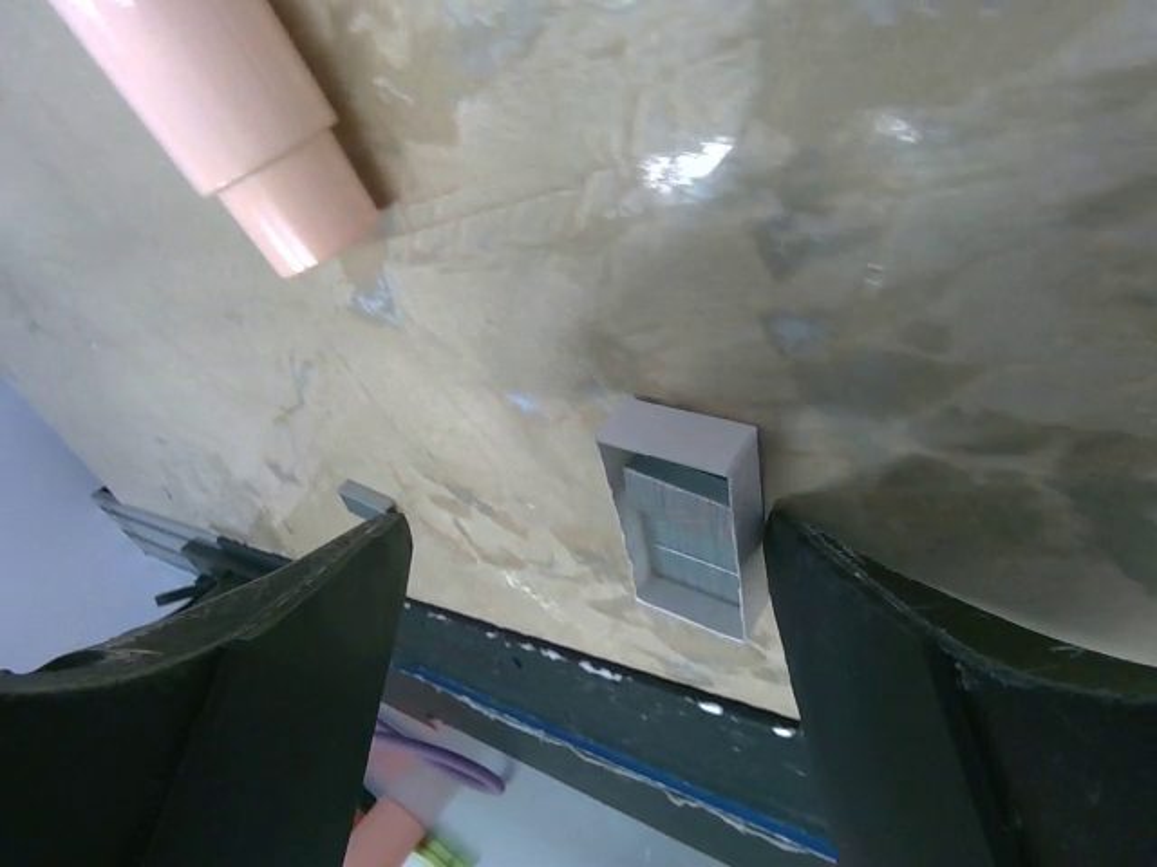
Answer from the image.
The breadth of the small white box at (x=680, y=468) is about 0.030 m.
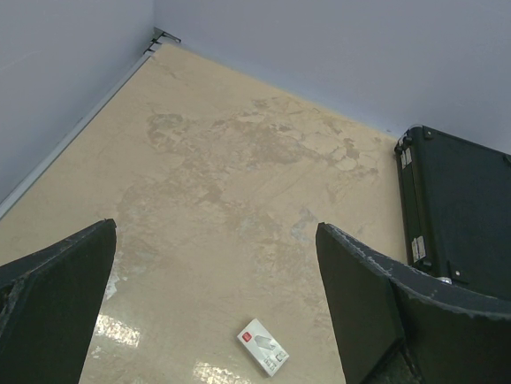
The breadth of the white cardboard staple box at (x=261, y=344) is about 0.029 m.
